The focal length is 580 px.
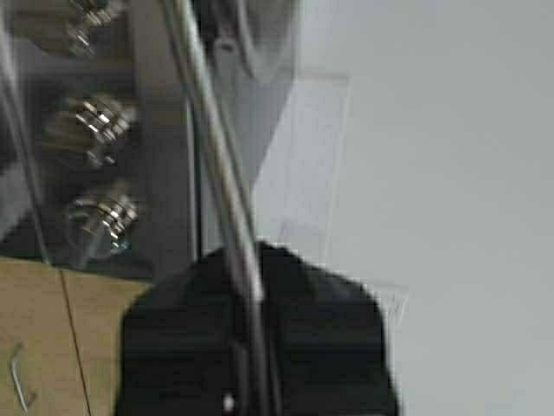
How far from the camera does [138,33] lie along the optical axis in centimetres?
33.6

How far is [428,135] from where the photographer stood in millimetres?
1004

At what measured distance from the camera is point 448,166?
40.56 inches

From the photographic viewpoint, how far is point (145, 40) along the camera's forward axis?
1.110 feet

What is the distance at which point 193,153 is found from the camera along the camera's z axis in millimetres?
379

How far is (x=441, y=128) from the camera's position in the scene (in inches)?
38.99

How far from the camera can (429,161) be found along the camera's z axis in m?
1.032
